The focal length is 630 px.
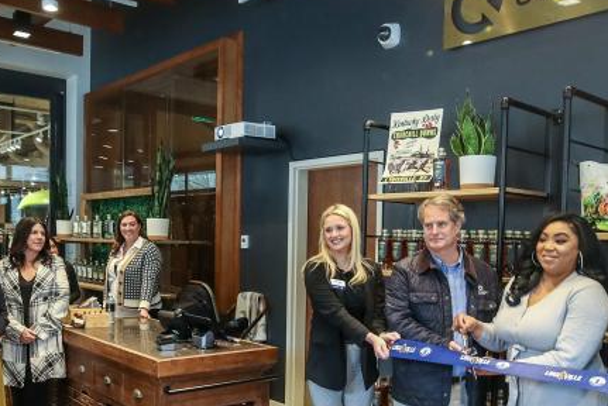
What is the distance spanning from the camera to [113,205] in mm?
7454

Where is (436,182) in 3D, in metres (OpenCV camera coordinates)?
(0.72, -0.10, 3.53)

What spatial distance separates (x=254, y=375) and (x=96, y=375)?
0.94 meters

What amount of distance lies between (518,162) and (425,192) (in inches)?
22.5

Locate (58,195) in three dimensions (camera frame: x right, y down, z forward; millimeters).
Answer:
(-2861, -70, 7321)

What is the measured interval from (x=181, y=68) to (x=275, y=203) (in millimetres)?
2018

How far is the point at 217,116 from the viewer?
19.1ft

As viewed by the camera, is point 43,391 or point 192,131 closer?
point 43,391

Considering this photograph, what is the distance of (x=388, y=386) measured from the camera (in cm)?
366

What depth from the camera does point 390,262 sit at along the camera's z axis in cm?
367

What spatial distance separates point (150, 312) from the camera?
4.39m

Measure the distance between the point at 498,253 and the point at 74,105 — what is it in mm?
6416

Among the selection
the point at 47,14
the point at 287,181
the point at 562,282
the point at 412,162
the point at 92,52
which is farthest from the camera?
the point at 92,52

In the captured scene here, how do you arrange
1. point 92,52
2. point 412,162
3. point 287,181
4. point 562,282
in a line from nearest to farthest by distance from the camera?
1. point 562,282
2. point 412,162
3. point 287,181
4. point 92,52

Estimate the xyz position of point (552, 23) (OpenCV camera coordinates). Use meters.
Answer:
(1.32, -0.94, 3.57)

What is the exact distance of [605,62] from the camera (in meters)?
3.34

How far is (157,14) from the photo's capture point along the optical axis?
6824mm

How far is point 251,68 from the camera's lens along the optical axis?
5619 mm

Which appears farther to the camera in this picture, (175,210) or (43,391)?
(175,210)

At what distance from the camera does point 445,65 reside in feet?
13.5

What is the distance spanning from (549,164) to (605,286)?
1.24 m

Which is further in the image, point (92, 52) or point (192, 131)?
point (92, 52)

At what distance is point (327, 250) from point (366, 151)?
3.31 feet
